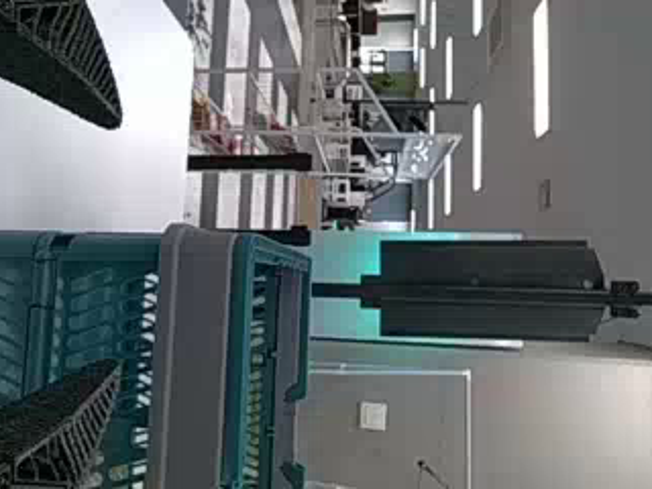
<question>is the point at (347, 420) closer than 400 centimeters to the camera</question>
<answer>yes</answer>
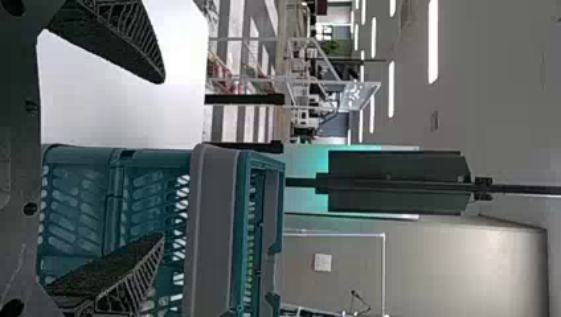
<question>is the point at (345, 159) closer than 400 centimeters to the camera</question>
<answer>yes</answer>
